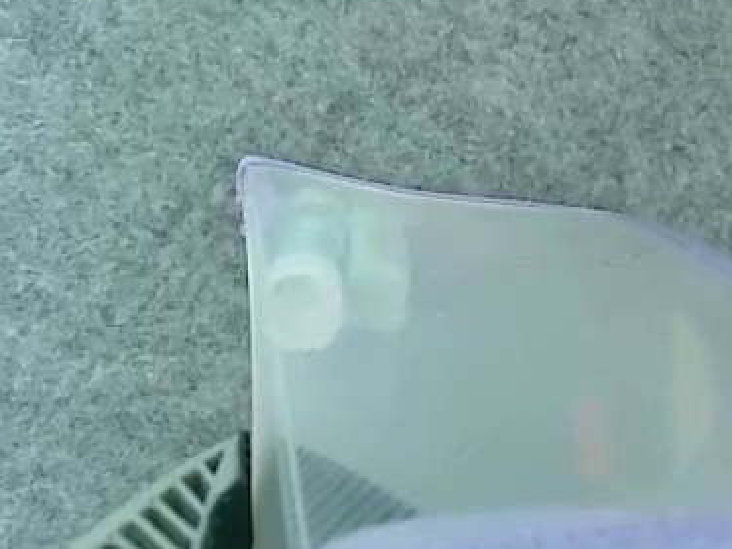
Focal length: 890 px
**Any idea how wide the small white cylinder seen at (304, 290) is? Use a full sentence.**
The width across the small white cylinder seen at (304, 290) works out to 0.8 inches.

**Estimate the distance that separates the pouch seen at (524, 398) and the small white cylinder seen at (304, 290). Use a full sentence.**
The pouch seen at (524, 398) and the small white cylinder seen at (304, 290) sit about 3.0 inches from each other.

